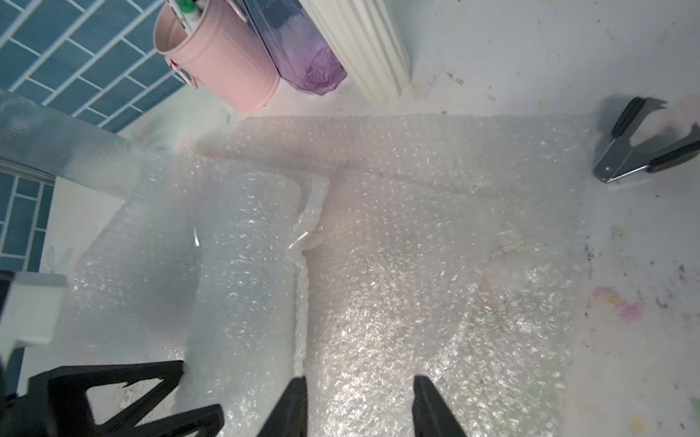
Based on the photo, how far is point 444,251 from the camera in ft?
0.84

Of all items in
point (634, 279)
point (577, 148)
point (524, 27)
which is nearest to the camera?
point (634, 279)

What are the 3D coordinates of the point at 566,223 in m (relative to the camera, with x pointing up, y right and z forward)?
(-0.003, 0.163, 0.222)

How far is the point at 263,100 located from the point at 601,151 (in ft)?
1.24

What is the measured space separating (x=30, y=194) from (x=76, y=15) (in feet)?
1.42

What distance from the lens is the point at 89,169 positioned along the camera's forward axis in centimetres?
39.9

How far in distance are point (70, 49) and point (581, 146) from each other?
2.284 feet

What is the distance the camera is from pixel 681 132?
207mm

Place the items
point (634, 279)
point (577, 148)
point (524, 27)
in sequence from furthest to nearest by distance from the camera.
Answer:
point (524, 27), point (577, 148), point (634, 279)

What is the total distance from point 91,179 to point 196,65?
0.22 meters

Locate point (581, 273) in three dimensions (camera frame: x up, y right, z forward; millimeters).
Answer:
(-37, 166, 211)

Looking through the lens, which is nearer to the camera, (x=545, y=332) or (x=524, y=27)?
(x=545, y=332)

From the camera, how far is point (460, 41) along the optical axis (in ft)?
0.98

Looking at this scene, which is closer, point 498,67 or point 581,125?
point 581,125

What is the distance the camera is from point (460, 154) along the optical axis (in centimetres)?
27.0

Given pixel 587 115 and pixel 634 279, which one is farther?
pixel 587 115

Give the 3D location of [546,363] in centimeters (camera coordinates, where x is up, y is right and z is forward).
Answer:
(-9.5, 13.8, 20.7)

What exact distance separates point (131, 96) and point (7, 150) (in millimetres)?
265

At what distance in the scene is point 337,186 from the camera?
0.32 m

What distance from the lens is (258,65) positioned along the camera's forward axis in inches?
14.94

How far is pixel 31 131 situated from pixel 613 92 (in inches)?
23.34

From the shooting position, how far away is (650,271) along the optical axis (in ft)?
0.64

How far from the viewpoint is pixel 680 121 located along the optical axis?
209 millimetres
